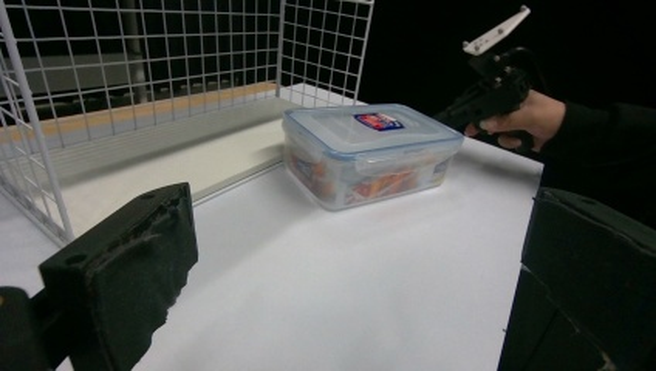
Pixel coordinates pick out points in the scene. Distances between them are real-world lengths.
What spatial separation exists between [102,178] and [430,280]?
309mm

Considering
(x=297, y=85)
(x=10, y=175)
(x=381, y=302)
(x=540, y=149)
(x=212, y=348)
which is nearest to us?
(x=212, y=348)

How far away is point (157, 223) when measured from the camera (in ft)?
0.239

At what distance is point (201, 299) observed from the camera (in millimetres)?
230

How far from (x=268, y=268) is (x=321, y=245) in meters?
0.053

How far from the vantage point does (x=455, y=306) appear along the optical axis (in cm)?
25.5

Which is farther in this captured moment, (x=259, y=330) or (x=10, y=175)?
(x=10, y=175)

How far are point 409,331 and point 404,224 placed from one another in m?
0.127

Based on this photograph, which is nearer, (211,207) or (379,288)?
(379,288)

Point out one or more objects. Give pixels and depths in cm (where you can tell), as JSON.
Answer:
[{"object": "white wire basket", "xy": [153, 76]}, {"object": "food box", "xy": [369, 152], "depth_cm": 32.0}]

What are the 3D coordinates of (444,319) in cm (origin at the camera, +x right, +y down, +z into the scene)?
(8.5, 9.7, 24.4)

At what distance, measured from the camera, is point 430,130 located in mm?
393

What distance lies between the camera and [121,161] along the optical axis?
34.0 centimetres

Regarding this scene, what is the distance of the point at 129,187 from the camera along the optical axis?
1.001ft

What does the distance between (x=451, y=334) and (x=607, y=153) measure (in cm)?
35.1

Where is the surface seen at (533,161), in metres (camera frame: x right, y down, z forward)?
(0.334, -0.040, 0.545)

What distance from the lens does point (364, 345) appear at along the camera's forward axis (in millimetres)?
216

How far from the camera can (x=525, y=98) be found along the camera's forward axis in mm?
406
